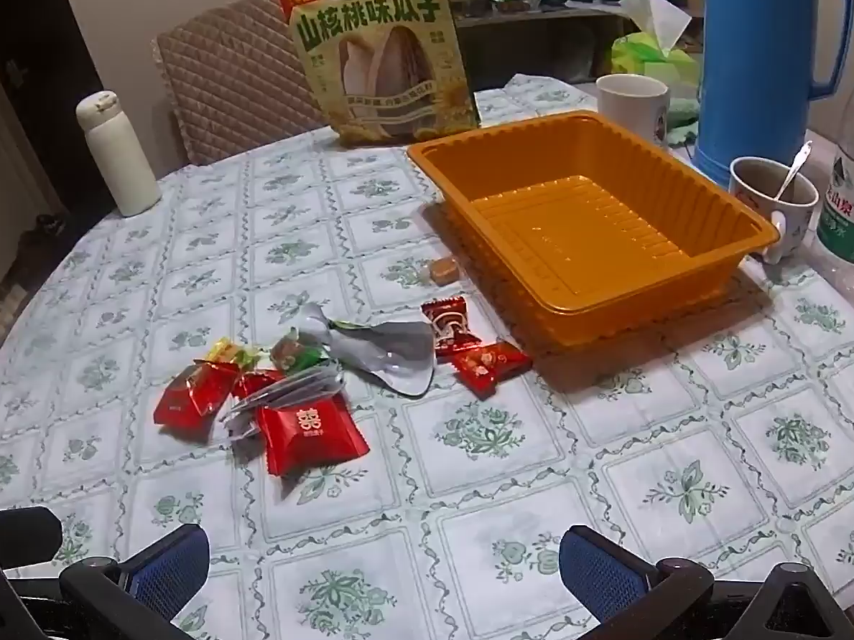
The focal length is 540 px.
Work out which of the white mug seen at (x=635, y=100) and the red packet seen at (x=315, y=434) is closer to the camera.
The red packet.
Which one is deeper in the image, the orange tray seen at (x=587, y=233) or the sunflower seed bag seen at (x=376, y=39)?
The sunflower seed bag.
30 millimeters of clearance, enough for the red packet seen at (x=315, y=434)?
No.
